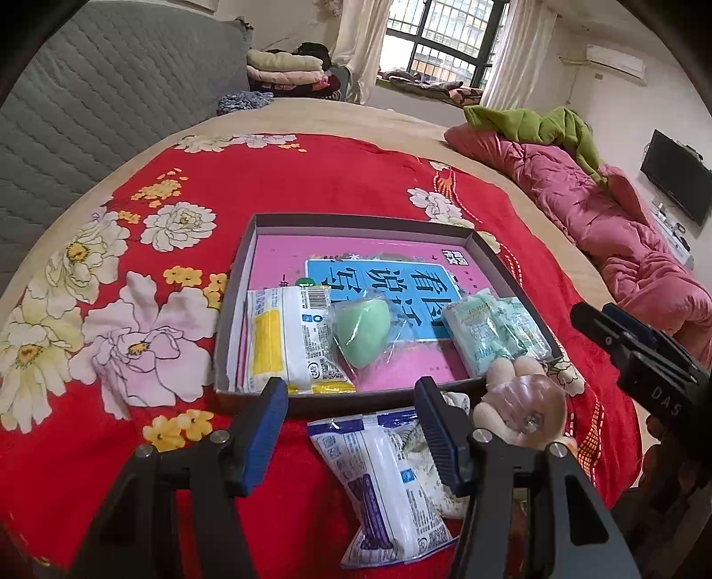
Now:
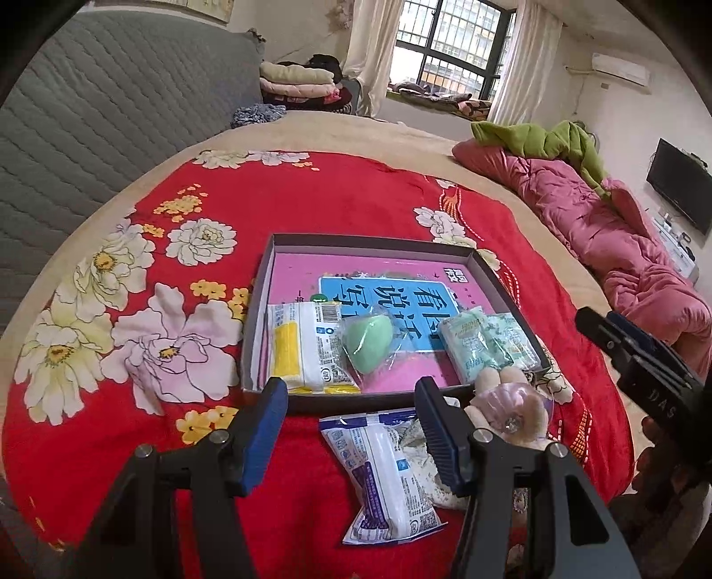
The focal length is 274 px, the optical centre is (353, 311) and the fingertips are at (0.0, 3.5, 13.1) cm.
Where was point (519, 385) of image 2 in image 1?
[537, 377]
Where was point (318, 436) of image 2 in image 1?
[307, 444]
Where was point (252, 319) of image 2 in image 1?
[230, 307]
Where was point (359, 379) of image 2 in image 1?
[353, 374]
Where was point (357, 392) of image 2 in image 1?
[351, 390]
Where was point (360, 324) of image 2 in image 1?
[352, 310]
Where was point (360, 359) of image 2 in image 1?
[353, 351]
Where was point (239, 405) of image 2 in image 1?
[214, 408]
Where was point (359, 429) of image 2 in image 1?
[354, 434]
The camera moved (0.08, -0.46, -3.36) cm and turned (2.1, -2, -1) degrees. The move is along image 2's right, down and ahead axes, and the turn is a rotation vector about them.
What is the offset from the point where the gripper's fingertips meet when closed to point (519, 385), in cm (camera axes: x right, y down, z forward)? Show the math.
Match in image 1: (537, 377)
Lens distortion: too large to triangulate
Depth ≈ 17.6 cm
Right of the camera ≈ 12.8 cm
Down from the camera ≈ 5.7 cm
Offset = (right, down, depth) − fingertips = (12.8, 5.7, 17.6) − (0.0, 3.5, 13.1) = (12.8, 2.2, 4.5) cm
Between the fingers? no
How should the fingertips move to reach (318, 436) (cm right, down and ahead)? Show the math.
Match in image 1: (307, 444)
Lens distortion: small
Corrected for the turn = (307, 444) rotated by (-2.1, 2, 1) degrees = (314, 455)
Shift in y = 455 − 436 = 19 px
Pixels from centre = 455 − 311 = 144 px
Depth = (focal length × move down − pixels from centre × move ahead) / shift = (274 × (-0.46) − 144 × (-3.36)) / 19 = (-126.04 − (-483.84)) / 19 = 357.8 / 19 = 18.8 cm
Right of the camera ≈ -2.5 cm
Down from the camera ≈ 9.3 cm
Offset = (right, down, depth) − fingertips = (-2.5, 9.3, 18.8) − (0.0, 3.5, 13.1) = (-2.5, 5.8, 5.7) cm
Between the fingers? no
